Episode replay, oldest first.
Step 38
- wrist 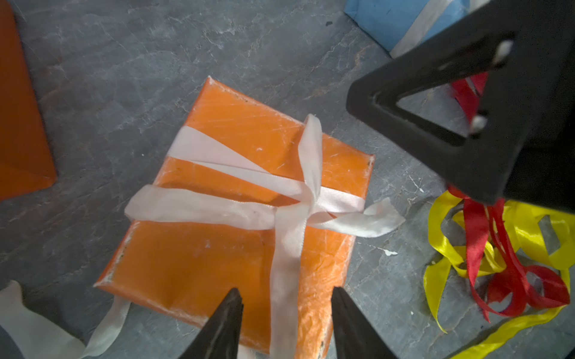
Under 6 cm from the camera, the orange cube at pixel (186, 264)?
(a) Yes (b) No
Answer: b
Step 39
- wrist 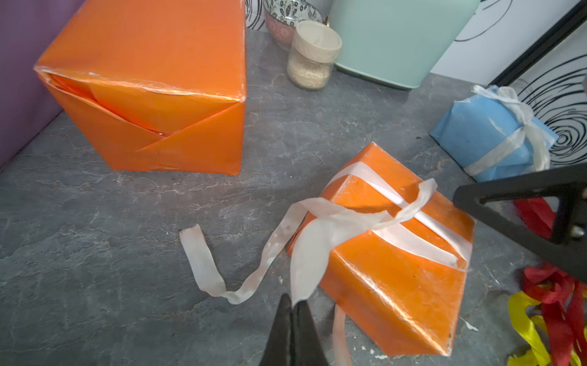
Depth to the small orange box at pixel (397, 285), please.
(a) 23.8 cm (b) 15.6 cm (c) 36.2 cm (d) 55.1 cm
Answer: b
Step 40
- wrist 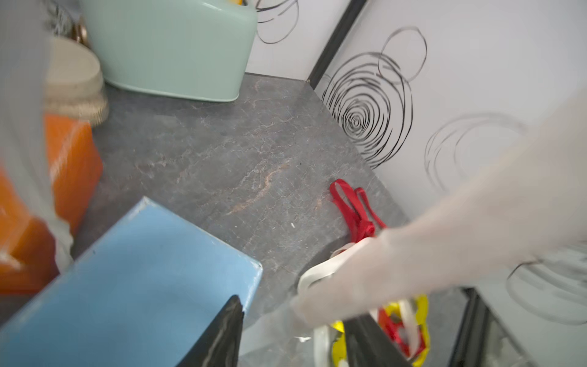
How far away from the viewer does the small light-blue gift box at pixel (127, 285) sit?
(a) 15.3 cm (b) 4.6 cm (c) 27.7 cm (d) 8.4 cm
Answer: a
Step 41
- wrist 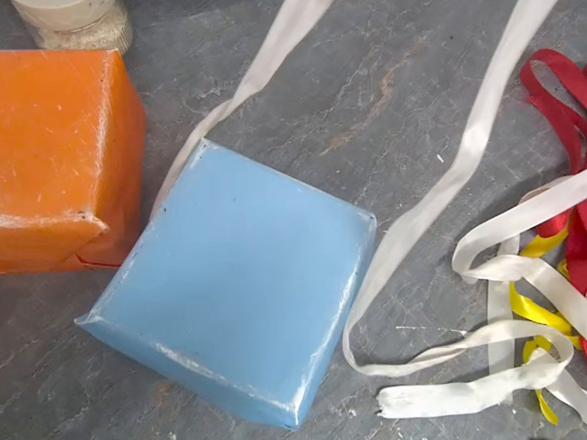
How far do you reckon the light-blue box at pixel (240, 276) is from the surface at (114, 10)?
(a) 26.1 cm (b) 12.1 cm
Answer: a
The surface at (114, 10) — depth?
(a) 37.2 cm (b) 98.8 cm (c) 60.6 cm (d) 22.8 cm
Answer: a
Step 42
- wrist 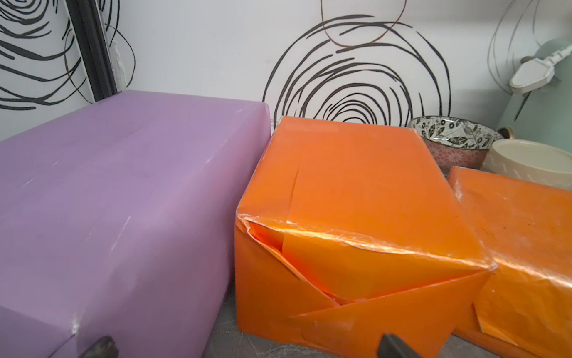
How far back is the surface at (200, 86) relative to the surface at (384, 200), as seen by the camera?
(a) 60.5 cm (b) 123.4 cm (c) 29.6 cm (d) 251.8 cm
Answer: c
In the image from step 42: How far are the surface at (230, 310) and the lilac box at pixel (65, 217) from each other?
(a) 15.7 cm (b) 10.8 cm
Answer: a
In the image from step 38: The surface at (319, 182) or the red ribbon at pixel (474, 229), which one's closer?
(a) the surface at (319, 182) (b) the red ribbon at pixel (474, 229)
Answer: a
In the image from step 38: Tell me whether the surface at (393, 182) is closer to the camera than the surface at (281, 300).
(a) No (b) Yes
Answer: a
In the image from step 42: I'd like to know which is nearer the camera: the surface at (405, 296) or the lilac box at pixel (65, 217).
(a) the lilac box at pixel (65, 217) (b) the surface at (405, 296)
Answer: a
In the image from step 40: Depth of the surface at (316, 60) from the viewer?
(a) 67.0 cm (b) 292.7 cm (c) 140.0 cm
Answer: a
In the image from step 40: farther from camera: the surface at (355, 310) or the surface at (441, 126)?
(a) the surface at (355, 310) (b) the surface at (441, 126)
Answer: b
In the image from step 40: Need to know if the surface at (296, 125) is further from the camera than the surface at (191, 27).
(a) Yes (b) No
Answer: a
